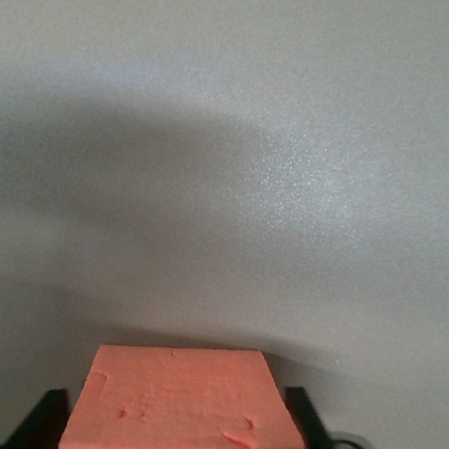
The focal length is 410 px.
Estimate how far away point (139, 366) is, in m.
0.143
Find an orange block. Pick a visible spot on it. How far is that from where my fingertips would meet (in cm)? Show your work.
Where the fingertips would meet: at (178, 405), depth ≈ 16.4 cm
Orange block: at (175, 429), depth ≈ 11.2 cm
Forward = object depth - fingertip depth = 11.2 - 16.4 = -5.2 cm
Right of the fingertips ≈ 0.3 cm
Down from the fingertips ≈ -1.2 cm
Distance = √(forward² + right² + down²) = √((-5.2)² + 0.3² + (-1.2)²) = 5.3 cm
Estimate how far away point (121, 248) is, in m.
0.147
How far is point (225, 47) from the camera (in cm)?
13.5
